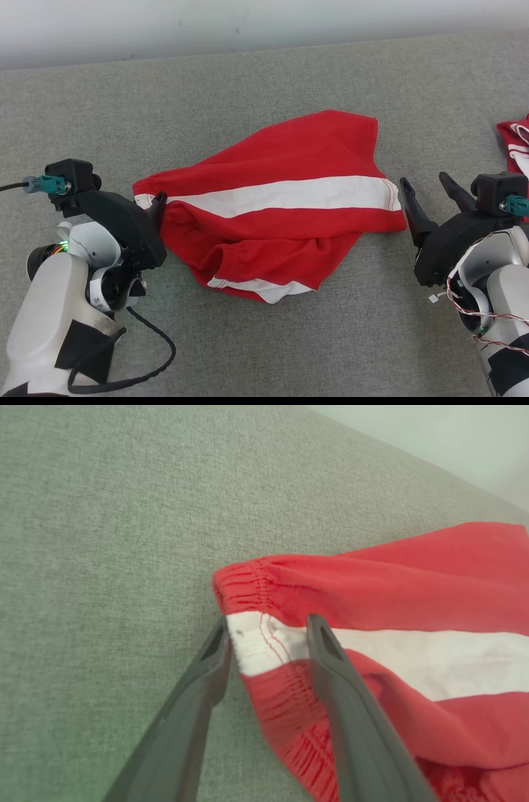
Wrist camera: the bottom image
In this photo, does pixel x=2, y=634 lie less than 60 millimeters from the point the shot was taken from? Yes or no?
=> No.
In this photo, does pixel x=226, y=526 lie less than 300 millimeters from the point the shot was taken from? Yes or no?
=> Yes.
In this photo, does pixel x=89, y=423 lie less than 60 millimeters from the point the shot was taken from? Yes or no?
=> No.
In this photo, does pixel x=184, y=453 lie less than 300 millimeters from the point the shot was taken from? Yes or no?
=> Yes.
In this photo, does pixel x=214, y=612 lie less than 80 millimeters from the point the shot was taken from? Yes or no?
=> No.
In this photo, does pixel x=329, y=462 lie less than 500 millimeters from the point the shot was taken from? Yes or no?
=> Yes.
